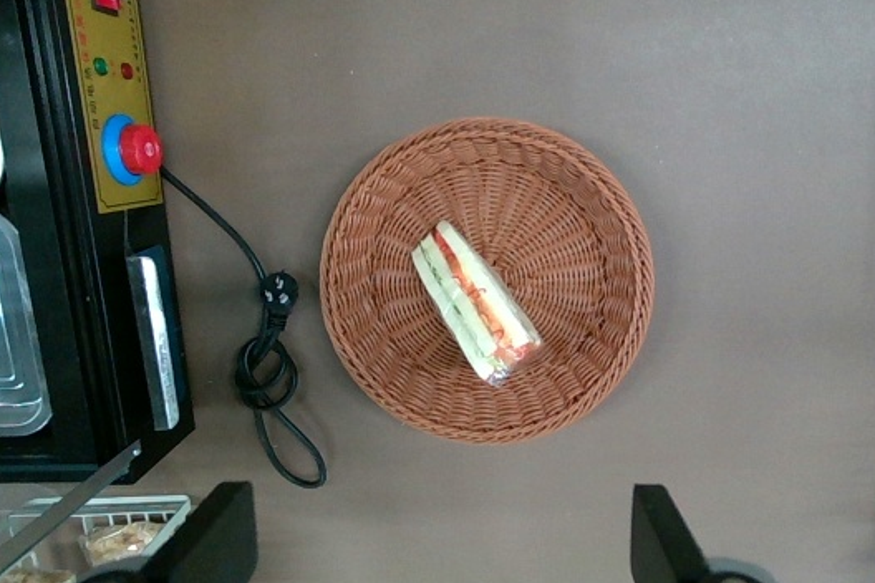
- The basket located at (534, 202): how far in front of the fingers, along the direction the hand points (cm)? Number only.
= 43.5
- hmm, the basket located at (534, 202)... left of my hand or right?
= right
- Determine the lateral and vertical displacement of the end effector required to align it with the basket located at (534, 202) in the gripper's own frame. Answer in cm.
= right by 4.9; up by 5.7
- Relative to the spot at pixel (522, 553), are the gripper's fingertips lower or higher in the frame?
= higher
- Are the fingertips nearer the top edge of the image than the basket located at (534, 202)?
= no
